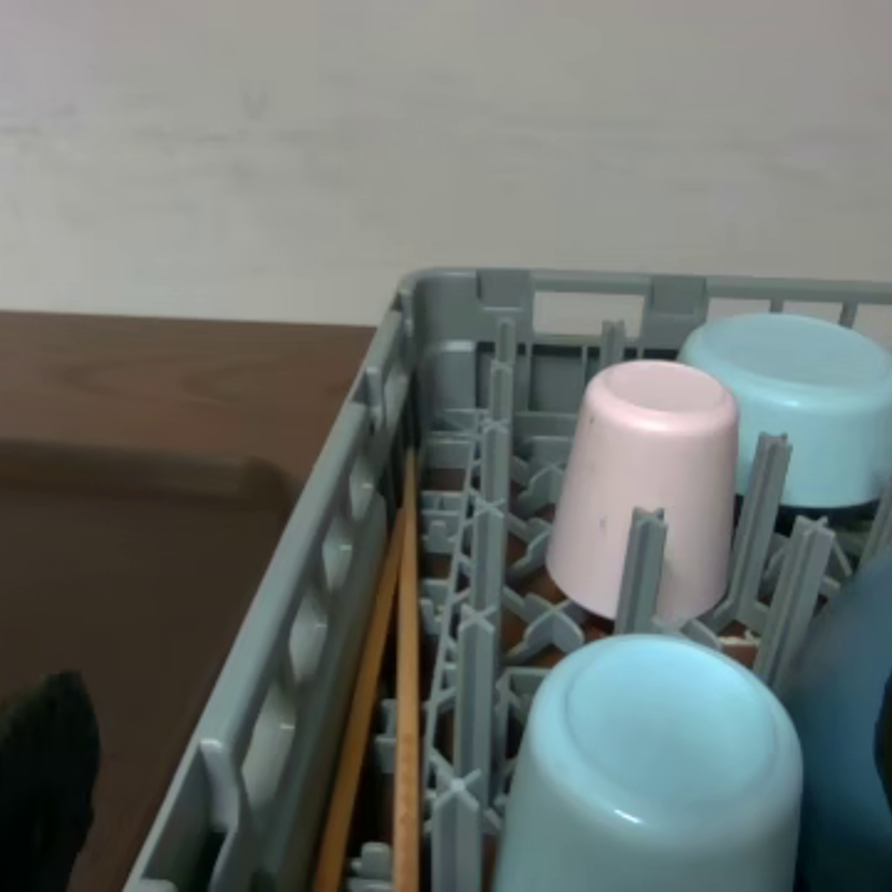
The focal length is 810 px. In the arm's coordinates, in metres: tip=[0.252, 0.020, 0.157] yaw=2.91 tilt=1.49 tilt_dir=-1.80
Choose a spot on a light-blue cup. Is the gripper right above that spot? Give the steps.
Light-blue cup: at (655, 794)
Spot straight below the gripper: below the picture
Offset right in the picture ~ 0.035 m
Offset up in the picture ~ 0.036 m
Picture right, in the arm's axes = (cos(yaw), sin(yaw)) = (cos(2.91), sin(2.91)) = (-0.973, 0.230)
Picture up, in the arm's axes = (-sin(yaw), cos(yaw)) = (-0.230, -0.973)
Move = offset right * picture right + offset up * picture up = 0.035 * (-0.973, 0.230) + 0.036 * (-0.230, -0.973) = (-0.042, -0.027) m
Target = tip + move = (0.252, 0.020) + (-0.042, -0.027) = (0.210, -0.007) m
Length of the move = sqrt((-0.042)**2 + (-0.027)**2) = 0.050 m
Lined up (within 0.02 m)? 0.050 >= 0.02, so no
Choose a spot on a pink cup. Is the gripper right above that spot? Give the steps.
Pink cup: at (655, 449)
Spot straight below the gripper: below the picture
Offset right in the picture ~ 0.063 m
Offset up in the picture ~ 0.181 m
Picture right, in the arm's axes = (cos(yaw), sin(yaw)) = (cos(2.91), sin(2.91)) = (-0.973, 0.230)
Picture up, in the arm's axes = (-sin(yaw), cos(yaw)) = (-0.230, -0.973)
Move = offset right * picture right + offset up * picture up = 0.063 * (-0.973, 0.230) + 0.181 * (-0.230, -0.973) = (-0.103, -0.162) m
Target = tip + move = (0.252, 0.020) + (-0.103, -0.162) = (0.149, -0.142) m
Length of the move = sqrt((-0.103)**2 + (-0.162)**2) = 0.192 m
Lined up (within 0.02 m)? 0.192 >= 0.02, so no
